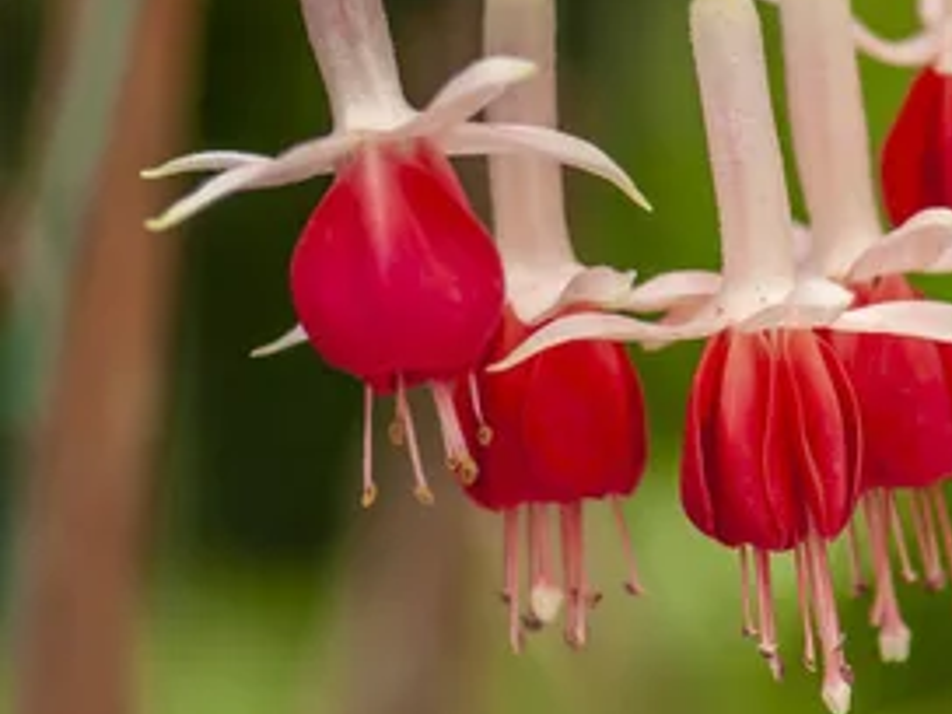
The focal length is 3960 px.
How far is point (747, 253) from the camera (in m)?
0.25
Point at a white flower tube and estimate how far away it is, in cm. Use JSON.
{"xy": [743, 152], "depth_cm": 25.0}
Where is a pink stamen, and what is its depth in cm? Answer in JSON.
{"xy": [824, 624], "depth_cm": 23.8}
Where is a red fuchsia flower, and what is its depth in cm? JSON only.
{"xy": [764, 355], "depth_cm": 24.0}
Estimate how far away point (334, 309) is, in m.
0.23
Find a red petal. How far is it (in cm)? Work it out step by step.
Location: (397, 271)
Edge pixels: (379, 145), (411, 383)
Apparent span = √((411 − 379)² + (383 − 145)²) = 240 px
Actual span ≈ 1.4 cm
Depth = focal length × actual span / apparent span = 3960 × 1.4 / 240 = 23.1 cm
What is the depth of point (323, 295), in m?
0.23
